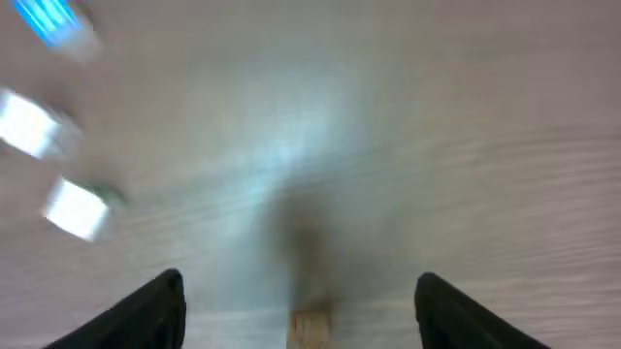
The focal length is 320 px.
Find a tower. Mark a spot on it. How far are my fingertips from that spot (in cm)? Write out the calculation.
Where the fingertips would meet: at (306, 288), depth: about 9.5 cm
Tower: at (310, 329), depth: about 23.3 cm
Ahead = object depth - fingertip depth = 23.3 - 9.5 = 13.8 cm
Right of the fingertips: about 0.3 cm
Down from the fingertips: about 8.2 cm
Distance = sqrt(ahead^2 + right^2 + down^2) = sqrt(13.8^2 + 0.3^2 + 8.2^2) = 16.1 cm
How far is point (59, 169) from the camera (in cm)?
25.7
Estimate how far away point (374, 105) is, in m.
0.27
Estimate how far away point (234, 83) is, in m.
0.26
